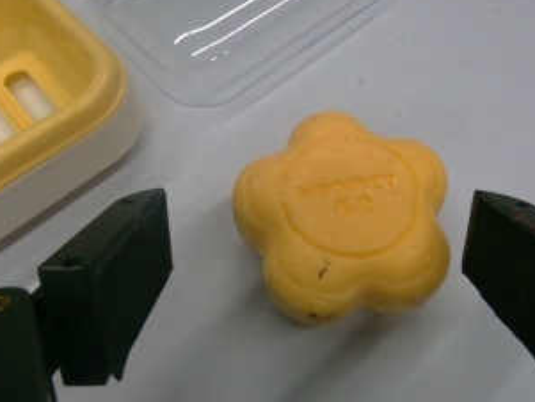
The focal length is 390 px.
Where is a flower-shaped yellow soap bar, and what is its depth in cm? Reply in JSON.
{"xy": [343, 230], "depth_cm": 10.1}
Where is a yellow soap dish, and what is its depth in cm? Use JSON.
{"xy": [2, 100], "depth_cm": 15.5}
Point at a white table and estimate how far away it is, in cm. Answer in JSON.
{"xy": [527, 82], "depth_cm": 17.0}
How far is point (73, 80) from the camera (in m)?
0.153
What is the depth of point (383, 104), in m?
0.164
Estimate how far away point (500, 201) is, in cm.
8.4
